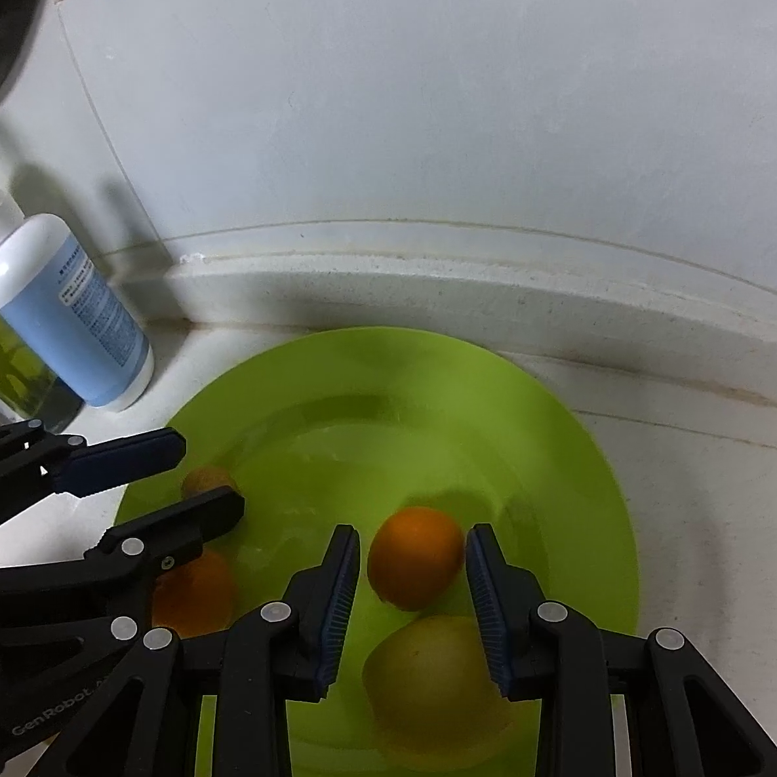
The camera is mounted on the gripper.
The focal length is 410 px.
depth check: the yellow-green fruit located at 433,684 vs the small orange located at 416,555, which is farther the small orange
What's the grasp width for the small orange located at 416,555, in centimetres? 2.7 centimetres
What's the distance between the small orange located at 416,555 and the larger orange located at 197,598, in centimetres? 8.1 centimetres
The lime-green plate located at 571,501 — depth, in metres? 0.139 metres
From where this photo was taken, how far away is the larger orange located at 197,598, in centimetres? 11.9 centimetres
